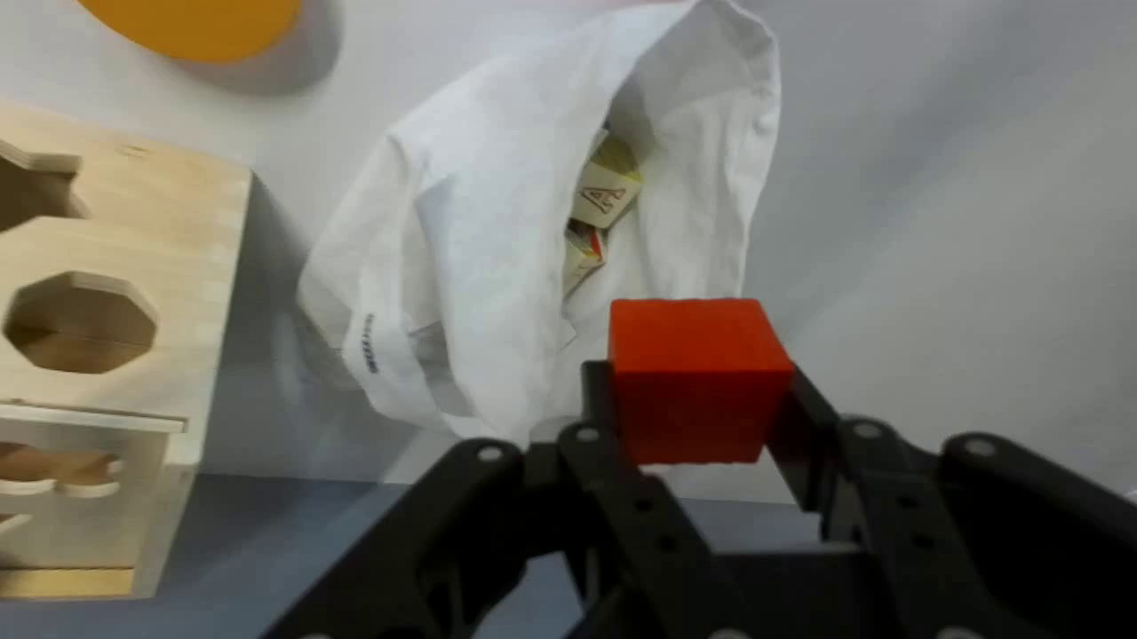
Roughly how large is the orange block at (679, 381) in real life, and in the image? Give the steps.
True size ≈ 4.1 cm
Edges: (613, 382), (791, 380)
Apparent size = √((791 - 613)² + (382 - 380)²) = 178 px
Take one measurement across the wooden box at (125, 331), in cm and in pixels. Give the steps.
True size ≈ 19.1 cm
Edges: (125, 134), (125, 595)
Apparent size = 595 - 134 = 461 px
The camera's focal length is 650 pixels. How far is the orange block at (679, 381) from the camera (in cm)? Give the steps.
Depth = focal length · true size / apparent size = 650 · 4.1 / 178 = 15.0 cm
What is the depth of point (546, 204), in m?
0.203
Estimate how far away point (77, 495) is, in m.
0.227
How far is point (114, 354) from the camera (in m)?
0.326
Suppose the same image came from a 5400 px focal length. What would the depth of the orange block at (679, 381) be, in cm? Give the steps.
Depth = focal length · true size / apparent size = 5400 · 4.1 / 178 = 124.4 cm
